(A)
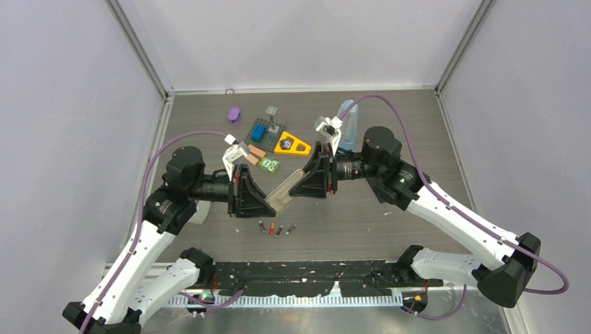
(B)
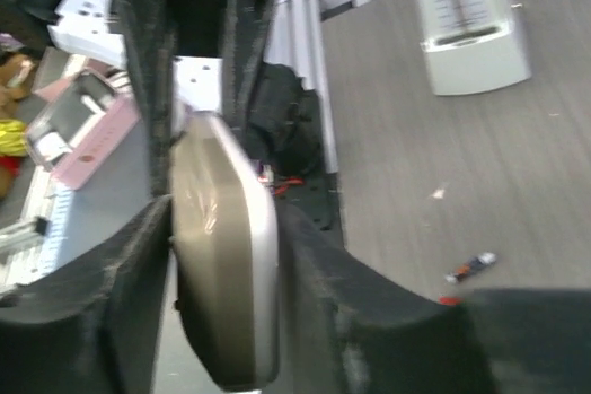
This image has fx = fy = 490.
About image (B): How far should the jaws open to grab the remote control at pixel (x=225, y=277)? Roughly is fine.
24 mm.
